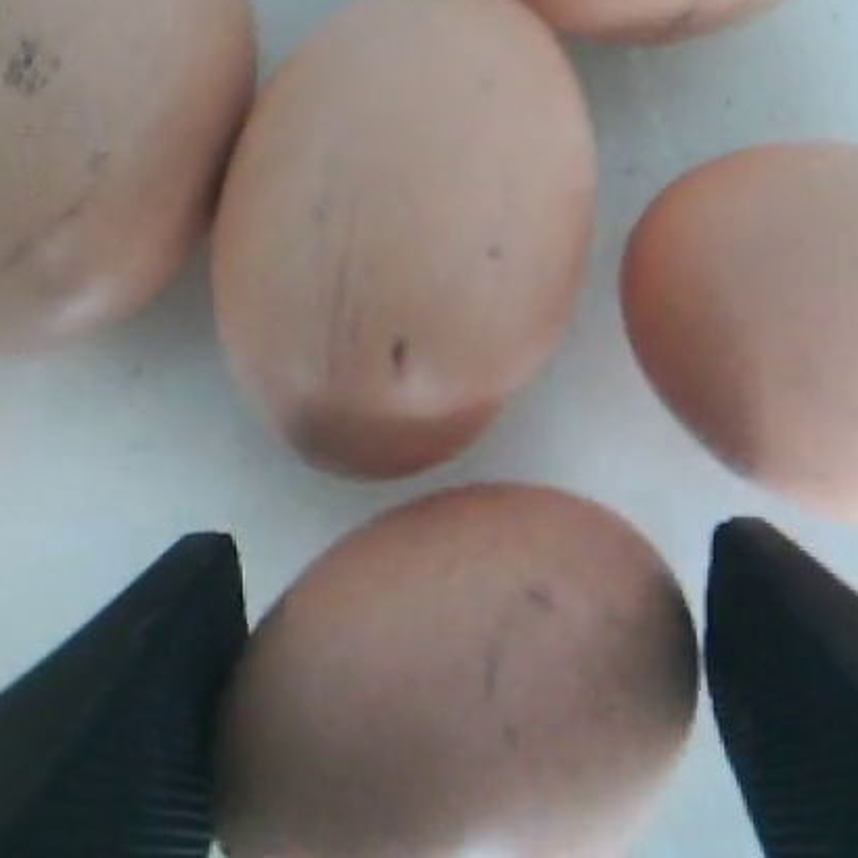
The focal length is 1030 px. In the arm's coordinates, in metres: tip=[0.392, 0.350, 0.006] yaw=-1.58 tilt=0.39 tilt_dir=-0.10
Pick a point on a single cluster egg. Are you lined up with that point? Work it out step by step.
Single cluster egg: pixel (465, 693)
Going straight down, the gripper lands at: (475, 604)
Gap right in the image: about -0.002 m
Gap up in the image: about -0.001 m
Image right, in the arm's axes = (cos(yaw), sin(yaw)) = (cos(-1.58), sin(-1.58)) = (-0.009, -1.000)
Image up, in the arm's axes = (-sin(yaw), cos(yaw)) = (1.000, -0.009)
Move = gap right * image right + gap up * image up = -0.002 * (-0.009, -1.000) + (-0.001) * (1.000, -0.009) = (-0.001, 0.002) m
Target = tip + move = (0.392, 0.350) + (-0.001, 0.002) = (0.391, 0.352) m
Length of the move = sqrt((-0.001)^2 + 0.002^2) = 0.002 m
Lined up (within 0.02 m)? 0.002 < 0.02, so yes
